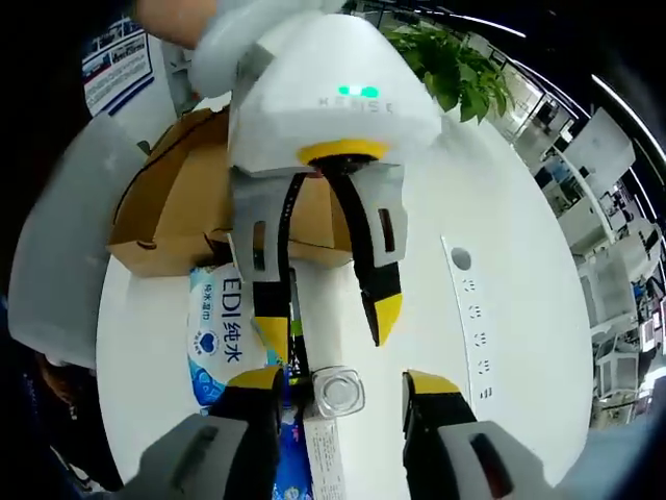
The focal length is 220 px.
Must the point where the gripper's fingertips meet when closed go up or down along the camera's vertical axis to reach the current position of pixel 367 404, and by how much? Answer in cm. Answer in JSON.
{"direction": "down", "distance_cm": 9.7}

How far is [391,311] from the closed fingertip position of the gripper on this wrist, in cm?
3.7

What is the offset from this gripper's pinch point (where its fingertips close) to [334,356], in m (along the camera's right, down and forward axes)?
(-0.020, 0.042, 0.102)

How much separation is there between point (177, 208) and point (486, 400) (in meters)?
0.551

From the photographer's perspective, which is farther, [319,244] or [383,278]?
[319,244]

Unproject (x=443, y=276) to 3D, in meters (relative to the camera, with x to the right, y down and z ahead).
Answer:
(0.146, 0.012, 0.294)

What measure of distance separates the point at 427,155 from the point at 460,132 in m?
0.286

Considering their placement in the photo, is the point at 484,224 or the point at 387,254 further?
the point at 484,224

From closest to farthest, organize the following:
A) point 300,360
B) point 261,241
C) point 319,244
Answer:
1. point 261,241
2. point 300,360
3. point 319,244

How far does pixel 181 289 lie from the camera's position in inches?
8.87

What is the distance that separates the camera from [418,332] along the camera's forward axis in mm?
255

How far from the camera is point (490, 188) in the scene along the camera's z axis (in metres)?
0.422

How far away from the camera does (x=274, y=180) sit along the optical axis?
0.099 m

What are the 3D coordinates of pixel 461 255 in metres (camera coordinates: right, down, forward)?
(0.191, -0.021, 0.316)

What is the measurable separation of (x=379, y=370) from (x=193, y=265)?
0.799 ft

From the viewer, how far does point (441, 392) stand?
8.0cm

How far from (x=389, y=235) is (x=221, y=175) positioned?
1.048ft

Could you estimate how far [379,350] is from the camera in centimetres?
23.9

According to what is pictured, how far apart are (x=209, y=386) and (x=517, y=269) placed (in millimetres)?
509

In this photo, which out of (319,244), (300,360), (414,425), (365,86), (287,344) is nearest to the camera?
(365,86)

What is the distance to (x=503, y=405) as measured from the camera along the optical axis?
0.223 m

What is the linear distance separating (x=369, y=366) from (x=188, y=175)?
41.4cm

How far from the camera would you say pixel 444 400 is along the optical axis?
0.239 feet

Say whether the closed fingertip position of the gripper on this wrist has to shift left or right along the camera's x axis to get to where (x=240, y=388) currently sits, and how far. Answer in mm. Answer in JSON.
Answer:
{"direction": "left", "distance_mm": 56}

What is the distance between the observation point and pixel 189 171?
29.7 centimetres

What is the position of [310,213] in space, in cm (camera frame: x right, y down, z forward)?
(-4.1, -7.2, 27.5)

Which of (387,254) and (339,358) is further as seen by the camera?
(339,358)
